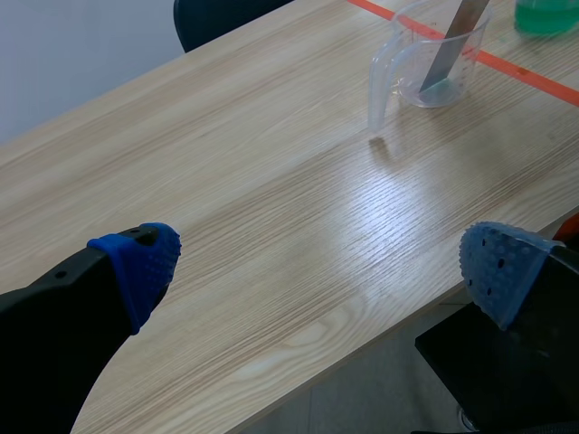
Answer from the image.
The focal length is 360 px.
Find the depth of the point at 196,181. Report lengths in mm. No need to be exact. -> The camera is 418 mm from the point at 196,181.
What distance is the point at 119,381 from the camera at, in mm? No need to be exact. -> About 292 mm.
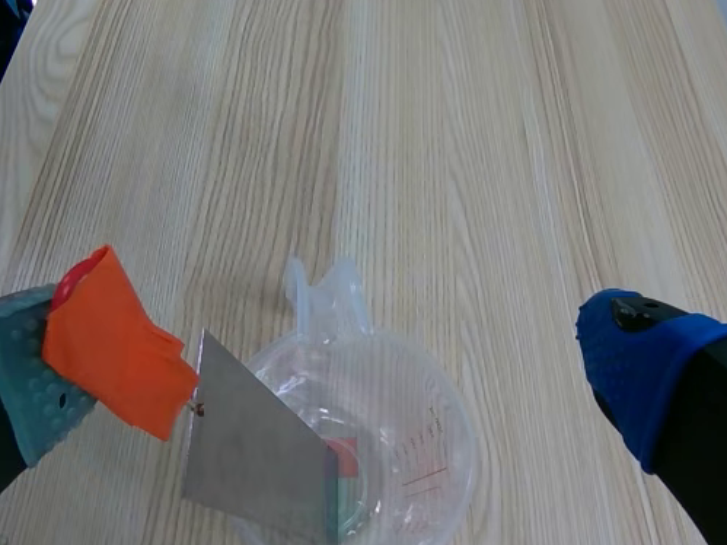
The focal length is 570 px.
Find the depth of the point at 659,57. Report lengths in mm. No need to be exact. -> The camera is 504 mm from the point at 659,57.
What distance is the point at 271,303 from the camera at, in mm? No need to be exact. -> About 316 mm.
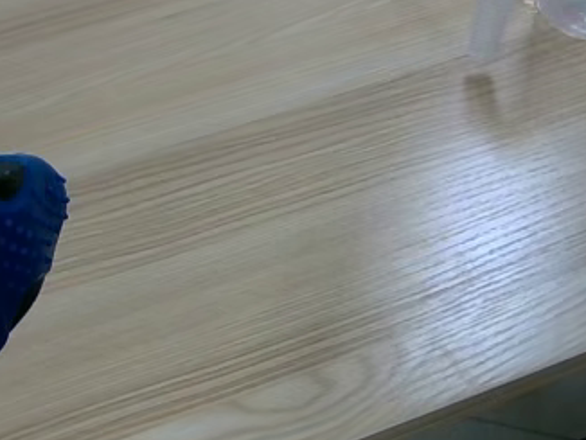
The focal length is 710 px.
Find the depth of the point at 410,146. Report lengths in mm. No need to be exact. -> The camera is 390 mm from the point at 410,146.
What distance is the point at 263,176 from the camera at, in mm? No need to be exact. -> About 388 mm.
